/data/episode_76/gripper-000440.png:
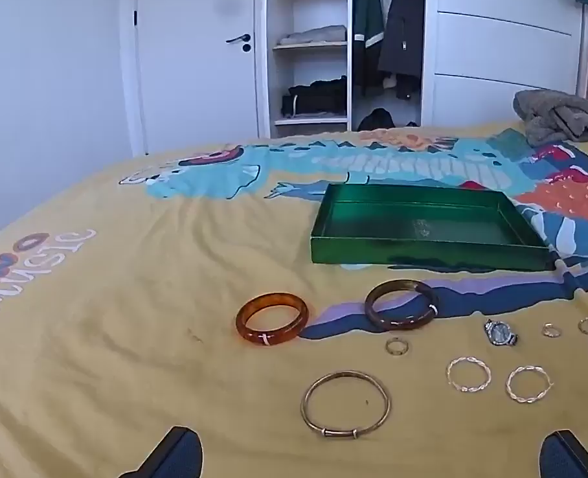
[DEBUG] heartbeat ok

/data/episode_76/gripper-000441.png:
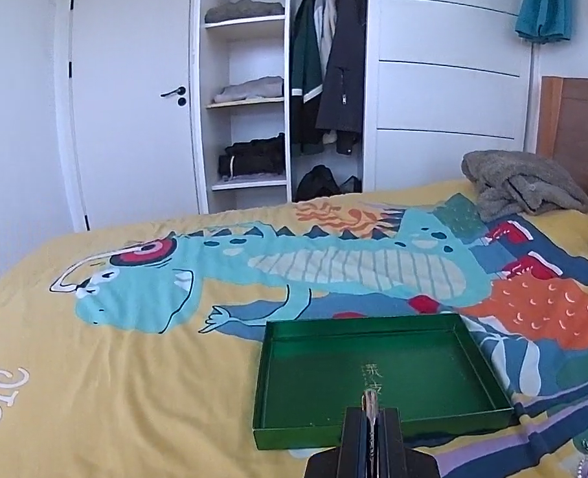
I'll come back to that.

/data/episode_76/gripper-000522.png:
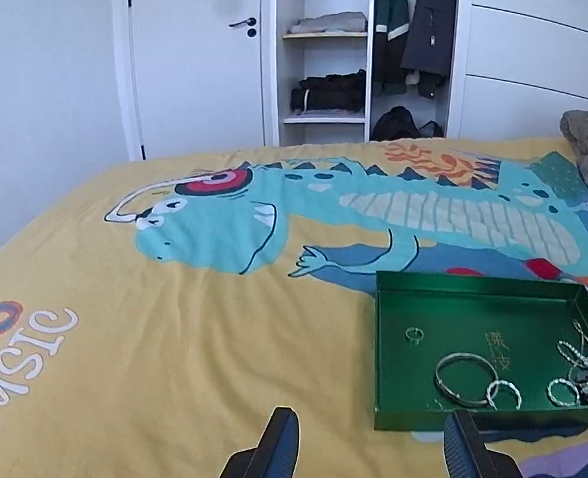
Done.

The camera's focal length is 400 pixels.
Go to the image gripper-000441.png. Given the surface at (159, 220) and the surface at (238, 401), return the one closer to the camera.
The surface at (238, 401)
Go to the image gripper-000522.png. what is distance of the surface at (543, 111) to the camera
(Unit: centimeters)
136.0 cm
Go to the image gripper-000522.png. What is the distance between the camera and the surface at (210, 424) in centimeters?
35.5 cm
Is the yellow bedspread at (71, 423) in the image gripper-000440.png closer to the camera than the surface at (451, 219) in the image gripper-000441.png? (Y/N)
Y
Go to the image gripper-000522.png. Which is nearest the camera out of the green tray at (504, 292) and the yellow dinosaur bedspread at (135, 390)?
The yellow dinosaur bedspread
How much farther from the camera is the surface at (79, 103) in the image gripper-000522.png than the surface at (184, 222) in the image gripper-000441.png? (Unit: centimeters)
65.1 cm
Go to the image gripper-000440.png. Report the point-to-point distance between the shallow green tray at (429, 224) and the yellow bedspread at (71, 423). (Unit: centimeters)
52.8 cm
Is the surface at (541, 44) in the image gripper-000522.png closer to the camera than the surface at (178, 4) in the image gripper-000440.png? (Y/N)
Y
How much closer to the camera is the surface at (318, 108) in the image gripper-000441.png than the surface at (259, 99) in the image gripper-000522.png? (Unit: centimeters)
49.2 cm
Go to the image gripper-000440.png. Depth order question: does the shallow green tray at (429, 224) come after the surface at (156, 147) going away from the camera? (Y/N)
N
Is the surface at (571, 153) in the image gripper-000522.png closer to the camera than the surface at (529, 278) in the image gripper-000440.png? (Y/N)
N
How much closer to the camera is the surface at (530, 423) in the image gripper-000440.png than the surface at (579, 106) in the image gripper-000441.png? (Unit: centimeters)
83.8 cm
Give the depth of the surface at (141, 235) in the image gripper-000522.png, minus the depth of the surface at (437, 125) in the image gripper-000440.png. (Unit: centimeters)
-95.1 cm
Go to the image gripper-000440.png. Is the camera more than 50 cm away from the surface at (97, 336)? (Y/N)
N
